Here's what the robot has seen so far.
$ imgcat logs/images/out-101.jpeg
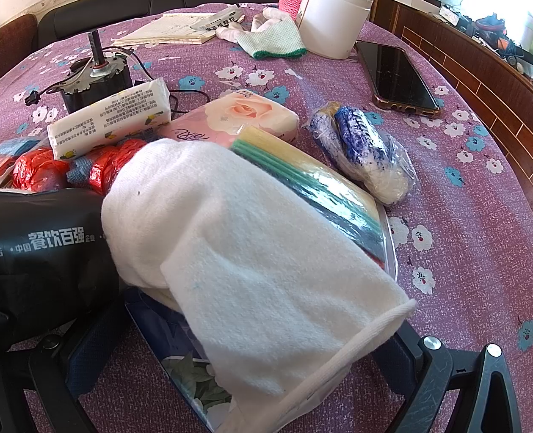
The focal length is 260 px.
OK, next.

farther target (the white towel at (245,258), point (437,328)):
point (437,328)
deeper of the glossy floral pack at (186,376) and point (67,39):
point (67,39)
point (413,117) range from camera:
22.5 cm
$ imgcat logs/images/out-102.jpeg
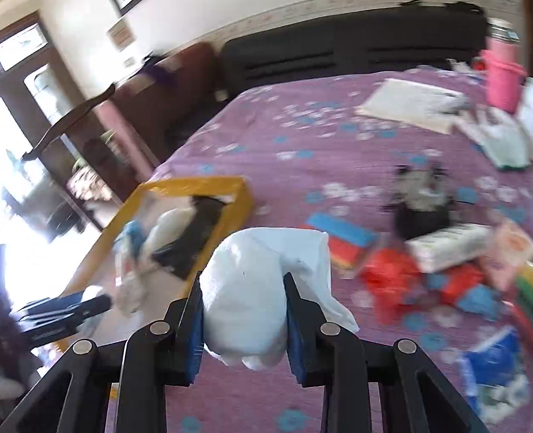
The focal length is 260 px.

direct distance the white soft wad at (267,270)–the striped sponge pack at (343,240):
16.6 cm
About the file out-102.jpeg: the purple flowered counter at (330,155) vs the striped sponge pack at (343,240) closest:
the striped sponge pack
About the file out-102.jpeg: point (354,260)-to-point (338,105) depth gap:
27.7 cm
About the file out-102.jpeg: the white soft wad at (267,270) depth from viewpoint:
10.5 cm
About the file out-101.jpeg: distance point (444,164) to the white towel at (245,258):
21.1 cm
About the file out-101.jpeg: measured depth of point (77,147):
11.1 cm
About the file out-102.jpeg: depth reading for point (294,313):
8.7 cm
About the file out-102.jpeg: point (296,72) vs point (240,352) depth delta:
129.2 cm
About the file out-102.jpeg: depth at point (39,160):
62.0 cm
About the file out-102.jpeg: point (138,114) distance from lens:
123.1 cm
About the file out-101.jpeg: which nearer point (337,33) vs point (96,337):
point (96,337)
